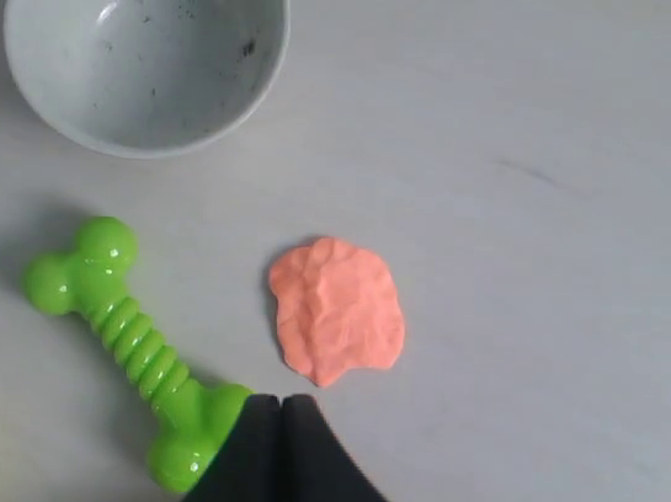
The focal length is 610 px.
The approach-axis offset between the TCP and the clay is 7 inches.
